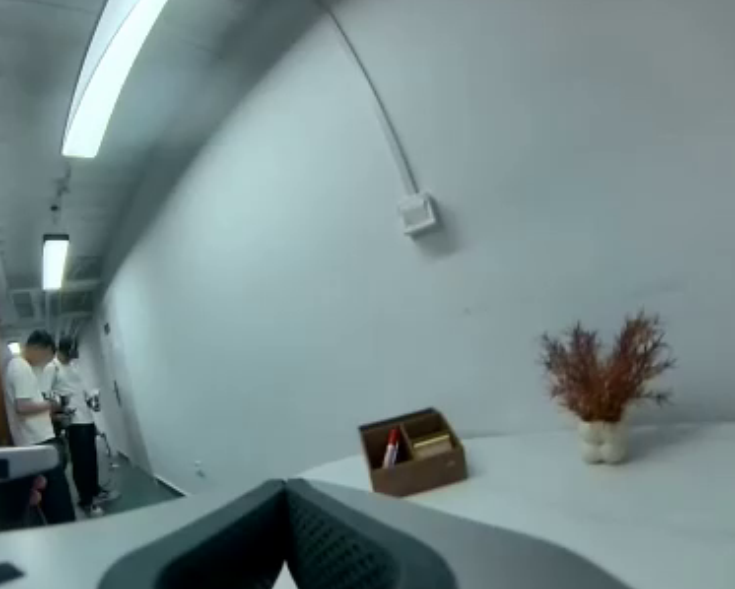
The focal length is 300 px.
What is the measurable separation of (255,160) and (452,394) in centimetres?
111.4

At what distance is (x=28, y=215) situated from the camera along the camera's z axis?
1.362m

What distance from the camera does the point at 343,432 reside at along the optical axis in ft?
3.188

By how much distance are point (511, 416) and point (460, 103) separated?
2.606 ft

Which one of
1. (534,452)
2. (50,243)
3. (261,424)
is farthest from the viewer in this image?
(50,243)

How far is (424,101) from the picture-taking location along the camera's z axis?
2.548 ft

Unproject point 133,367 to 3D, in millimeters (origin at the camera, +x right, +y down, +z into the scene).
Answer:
(-2096, 643, 2074)

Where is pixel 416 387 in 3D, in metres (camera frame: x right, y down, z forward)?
(0.147, 0.259, 0.839)

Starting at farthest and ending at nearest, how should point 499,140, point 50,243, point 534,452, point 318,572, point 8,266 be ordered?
point 8,266
point 50,243
point 499,140
point 534,452
point 318,572

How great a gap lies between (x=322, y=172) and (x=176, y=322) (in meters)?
1.296

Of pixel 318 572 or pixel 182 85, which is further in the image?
pixel 182 85

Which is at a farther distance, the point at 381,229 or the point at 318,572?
the point at 381,229

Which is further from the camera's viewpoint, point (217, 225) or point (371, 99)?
point (217, 225)

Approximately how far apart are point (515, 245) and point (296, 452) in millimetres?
1058

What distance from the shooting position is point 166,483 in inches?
76.43

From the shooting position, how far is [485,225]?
736 mm

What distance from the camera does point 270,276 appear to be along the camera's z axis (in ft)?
3.640

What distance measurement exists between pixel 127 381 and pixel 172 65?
9.122ft

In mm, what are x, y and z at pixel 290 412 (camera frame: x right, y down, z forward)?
(-292, 474, 1096)

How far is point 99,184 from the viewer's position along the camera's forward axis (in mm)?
1583

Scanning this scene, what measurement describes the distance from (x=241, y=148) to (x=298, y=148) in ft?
1.143

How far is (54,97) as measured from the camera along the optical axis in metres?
0.842

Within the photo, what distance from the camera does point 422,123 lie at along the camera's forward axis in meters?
0.787
